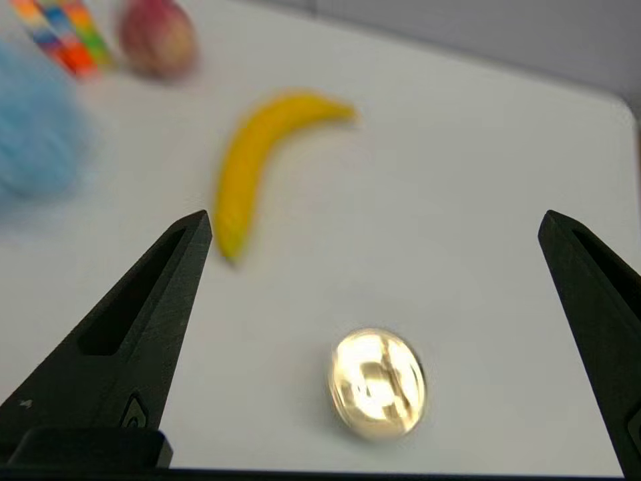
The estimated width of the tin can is 2.6 inches.
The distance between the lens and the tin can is 11.3 inches.
